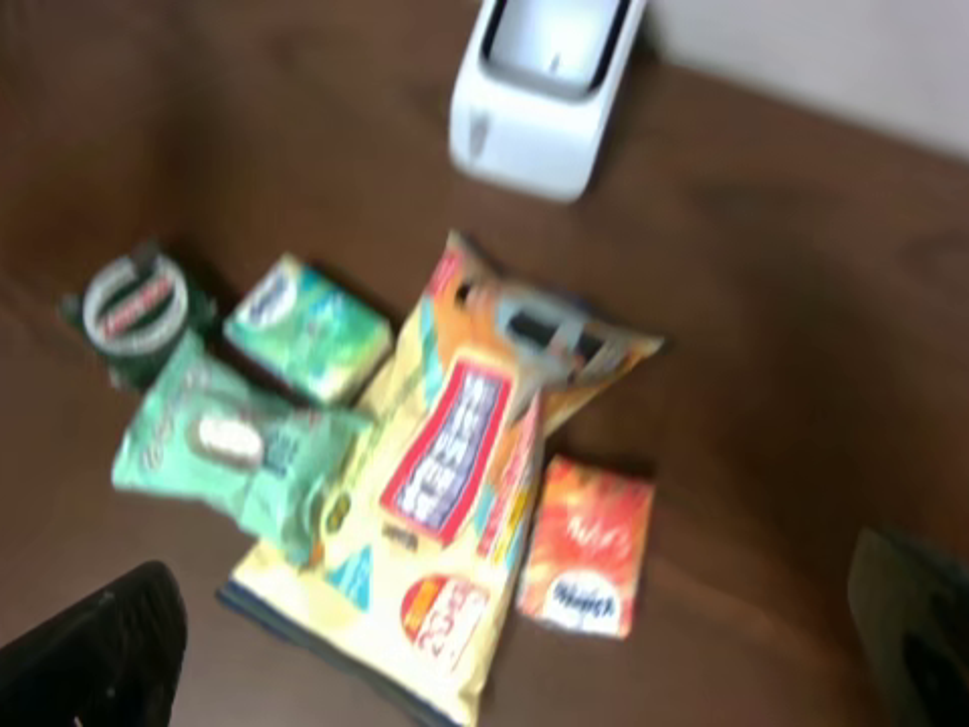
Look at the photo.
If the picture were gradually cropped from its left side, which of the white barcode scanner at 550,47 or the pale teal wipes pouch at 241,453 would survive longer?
the white barcode scanner
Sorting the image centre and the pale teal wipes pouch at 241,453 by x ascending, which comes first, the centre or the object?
the object
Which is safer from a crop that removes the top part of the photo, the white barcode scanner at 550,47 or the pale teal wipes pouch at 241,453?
the pale teal wipes pouch
